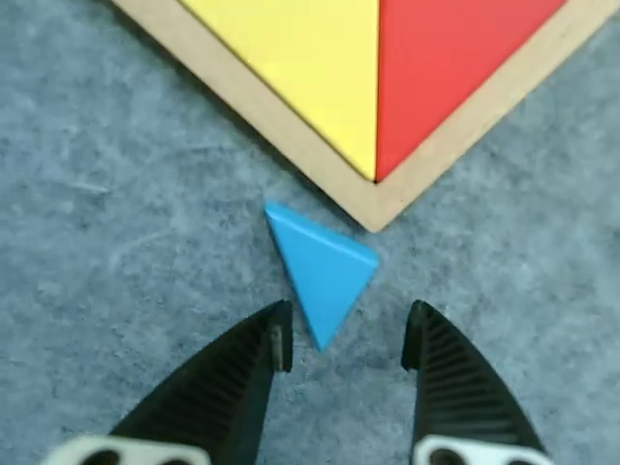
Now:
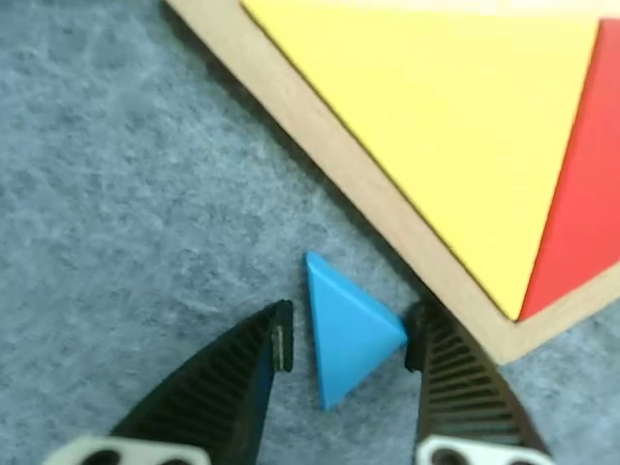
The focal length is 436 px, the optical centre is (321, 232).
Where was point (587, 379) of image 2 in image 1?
[498, 221]
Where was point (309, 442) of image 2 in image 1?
hidden
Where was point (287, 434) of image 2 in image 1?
[210, 320]
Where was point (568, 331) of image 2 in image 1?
[464, 170]
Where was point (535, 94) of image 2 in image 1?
out of view
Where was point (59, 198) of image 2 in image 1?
out of view
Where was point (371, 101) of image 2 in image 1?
out of view
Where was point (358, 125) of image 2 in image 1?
out of view
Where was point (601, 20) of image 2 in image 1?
out of view
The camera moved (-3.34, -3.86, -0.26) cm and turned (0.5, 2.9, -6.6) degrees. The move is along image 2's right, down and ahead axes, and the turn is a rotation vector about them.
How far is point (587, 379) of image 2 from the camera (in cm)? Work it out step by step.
In image 1: (498, 221)
Lens distortion: small
With the camera's turn undone = (498, 221) rotated by (-0.5, -2.9, 6.6) degrees = (473, 244)
Disparity in y = 244 - 379 = -135 px
Pixels from centre = 244 - 232 = 12 px
Depth = (focal length · move down - pixels from centre · move ahead) / disparity = (436 · (-3.86) - 12 · (-0.26)) / (-135) = (-1682.96 - (-3.12)) / (-135) = -1679.84 / (-135) = 12.4 cm
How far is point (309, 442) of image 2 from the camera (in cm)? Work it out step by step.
In image 1: hidden, so can't triangulate
Depth by eye ≈ 13.7 cm
